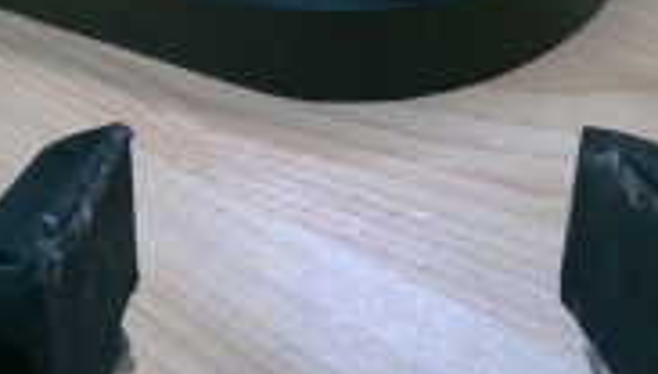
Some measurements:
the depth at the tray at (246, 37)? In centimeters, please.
18.9 cm
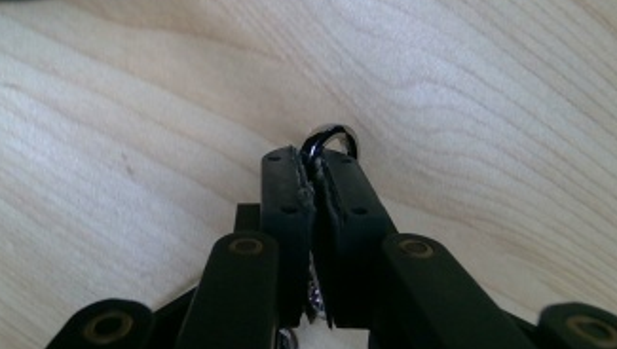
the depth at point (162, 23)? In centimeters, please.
11.5 cm
